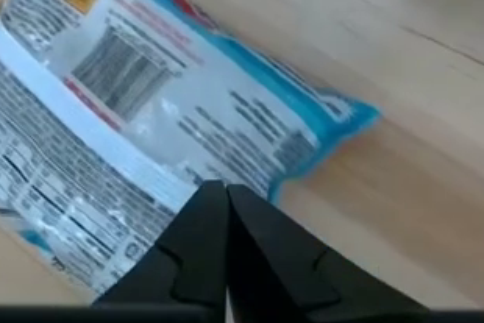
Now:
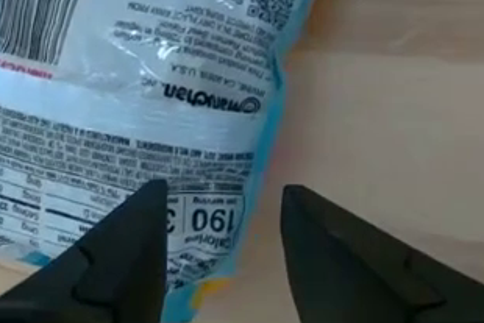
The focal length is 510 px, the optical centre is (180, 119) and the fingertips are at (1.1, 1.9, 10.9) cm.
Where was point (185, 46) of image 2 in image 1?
[223, 156]
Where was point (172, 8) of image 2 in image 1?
[226, 127]
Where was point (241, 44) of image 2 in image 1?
[260, 172]
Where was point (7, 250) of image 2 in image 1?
[14, 222]
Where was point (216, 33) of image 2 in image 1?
[247, 158]
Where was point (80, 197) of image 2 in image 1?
[99, 220]
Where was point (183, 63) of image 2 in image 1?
[216, 167]
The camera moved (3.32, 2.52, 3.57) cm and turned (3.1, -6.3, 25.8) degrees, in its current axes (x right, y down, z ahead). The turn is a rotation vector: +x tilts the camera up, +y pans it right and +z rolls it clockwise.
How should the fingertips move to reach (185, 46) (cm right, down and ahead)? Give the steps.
Same point in image 1: (223, 156)
Lens distortion: small
With the camera's turn undone = (223, 156) rotated by (-3.1, 6.3, -25.8) degrees = (297, 148)
Parallax in x = 297 - 185 = 112 px
Pixels from centre = 297 - 180 = 117 px
Depth = (focal length * move right - pixels from centre * move ahead) / parallax = (510 * 3.32 - 117 * 3.57) / 112 = (1693.2 - 417.69) / 112 = 1275.51 / 112 = 11.4 cm
Right of the camera = (x - centre x) * depth / focal length = (185 - 180) * 11.4 / 510 = 0.1 cm
Down from the camera = (y - centre y) * depth / focal length = (46 - 119) * 11.4 / 510 = -1.6 cm
Offset = (right, down, depth) - fingertips = (0.1, -1.6, 11.4) - (1.1, 1.9, 10.9) = (-1.0, -3.5, 0.5) cm
Between the fingers? no
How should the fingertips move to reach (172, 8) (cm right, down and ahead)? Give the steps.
Same point in image 1: (226, 127)
Lens distortion: small
With the camera's turn undone = (226, 127) rotated by (-3.1, 6.3, -25.8) degrees = (287, 120)
Parallax in x = 287 - 172 = 115 px
Pixels from centre = 287 - 180 = 107 px
Depth = (focal length * move right - pixels from centre * move ahead) / parallax = (510 * 3.32 - 107 * 3.57) / 115 = (1693.2 - 381.99) / 115 = 1311.21 / 115 = 11.4 cm
Right of the camera = (x - centre x) * depth / focal length = (172 - 180) * 11.4 / 510 = -0.2 cm
Down from the camera = (y - centre y) * depth / focal length = (8 - 119) * 11.4 / 510 = -2.5 cm
Offset = (right, down, depth) - fingertips = (-0.2, -2.5, 11.4) - (1.1, 1.9, 10.9) = (-1.3, -4.4, 0.5) cm
Between the fingers? no
